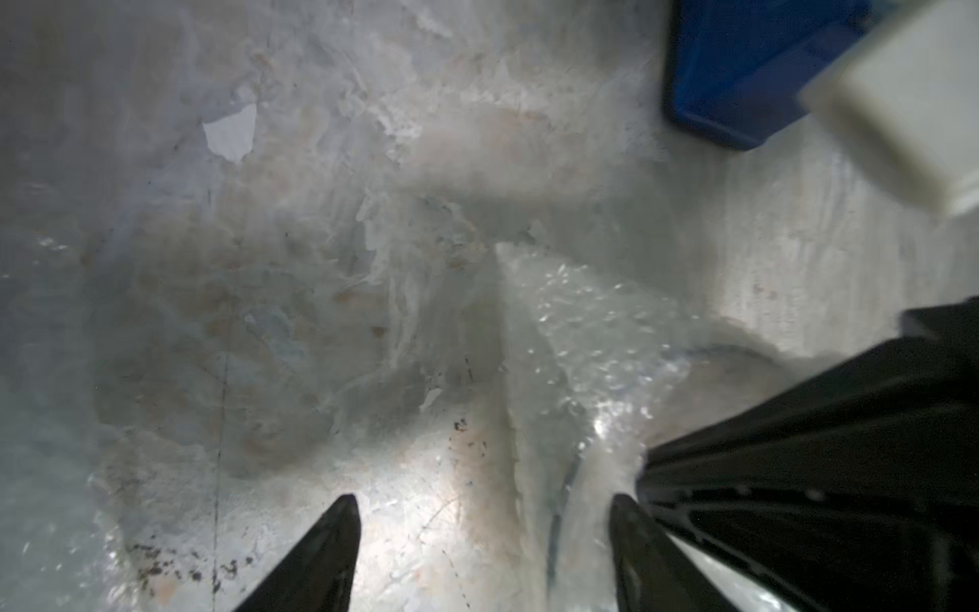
1. how far should the hand go to the side and up or down to be in front of the blue box located at (741, 69)
Report lengths in cm.
10.8 centimeters to the right; 10.8 centimeters up
2. Tell me how far into the scene the blue box located at (741, 69) sits, measured from the camera. Report lengths in cm.
About 14.4 centimeters
